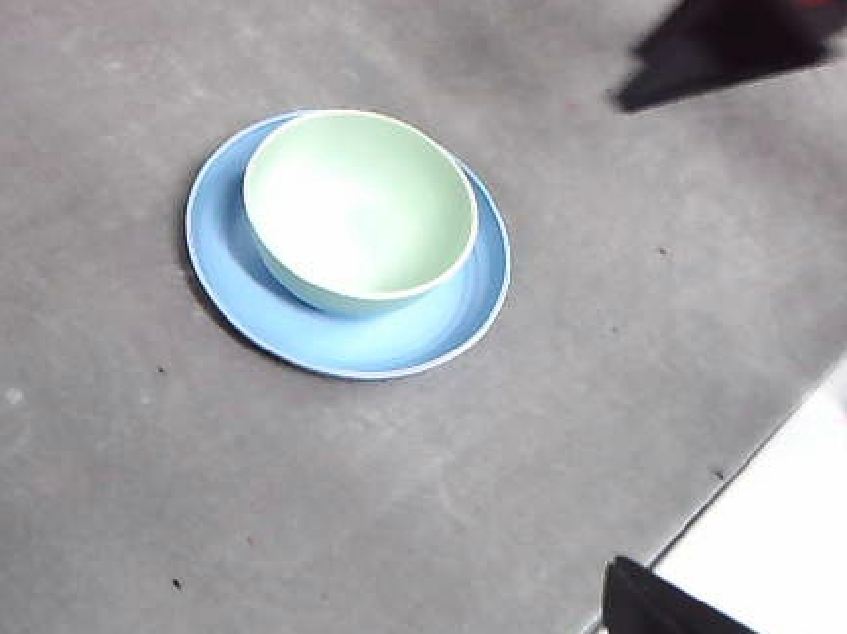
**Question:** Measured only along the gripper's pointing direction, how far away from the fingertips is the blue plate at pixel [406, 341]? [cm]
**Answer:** 39.7 centimetres

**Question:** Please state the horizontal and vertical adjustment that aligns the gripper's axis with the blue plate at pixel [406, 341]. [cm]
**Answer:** 6.4 centimetres right / 9.7 centimetres down

